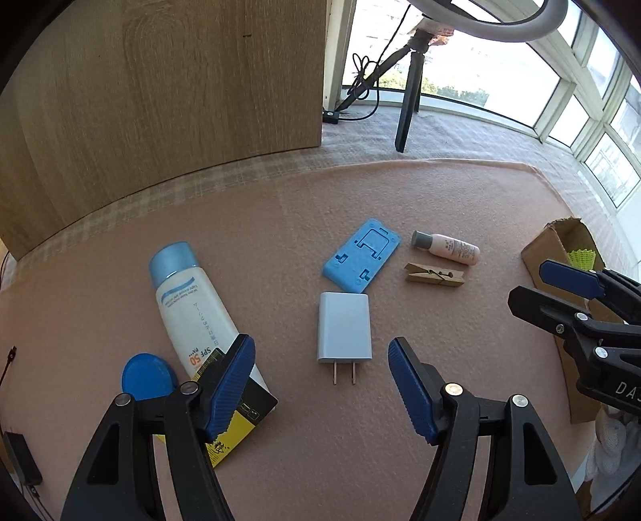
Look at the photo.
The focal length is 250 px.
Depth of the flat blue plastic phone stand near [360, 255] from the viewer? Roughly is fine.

About 8 in from the camera.

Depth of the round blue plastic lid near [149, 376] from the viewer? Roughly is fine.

About 5 in from the camera.

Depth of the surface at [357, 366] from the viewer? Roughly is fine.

About 7 in from the camera.

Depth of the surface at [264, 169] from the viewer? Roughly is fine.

About 10 in from the camera.

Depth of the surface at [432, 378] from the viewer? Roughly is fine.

About 3 in from the camera.

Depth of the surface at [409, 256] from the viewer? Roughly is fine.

About 9 in from the camera.

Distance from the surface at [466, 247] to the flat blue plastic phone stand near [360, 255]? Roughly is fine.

4 in or so.

